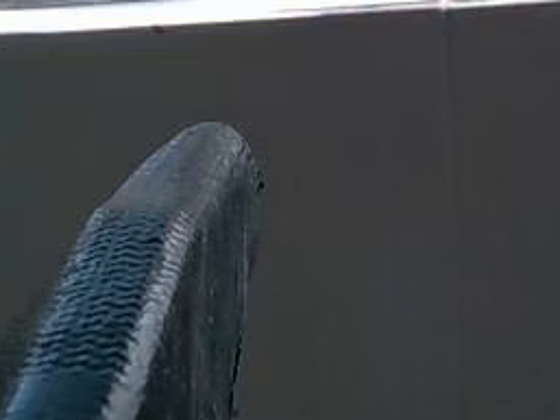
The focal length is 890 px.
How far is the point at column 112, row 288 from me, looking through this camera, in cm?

6.9

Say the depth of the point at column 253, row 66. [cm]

25.0

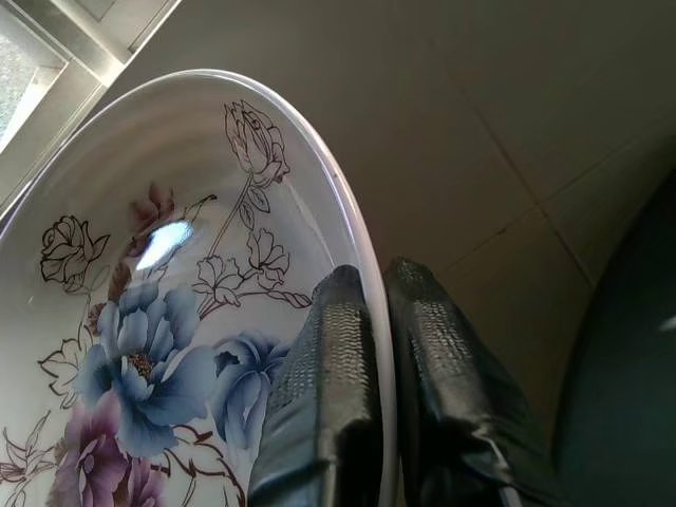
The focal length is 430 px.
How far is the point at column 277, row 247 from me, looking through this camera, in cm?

13.0

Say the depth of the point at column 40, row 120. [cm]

33.1

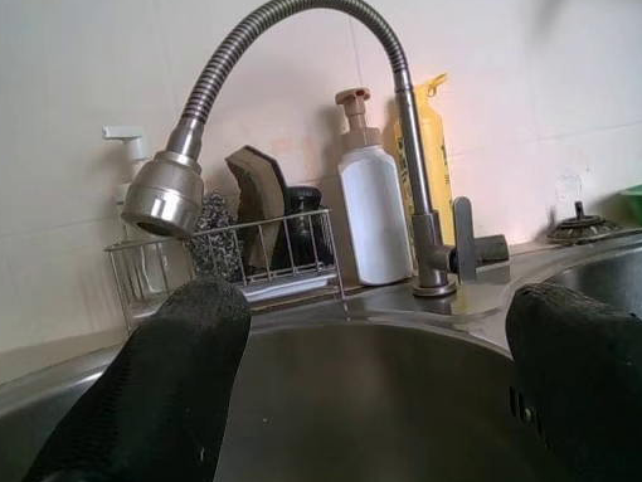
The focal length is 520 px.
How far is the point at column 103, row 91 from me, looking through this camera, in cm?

51.3

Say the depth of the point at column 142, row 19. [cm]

51.3

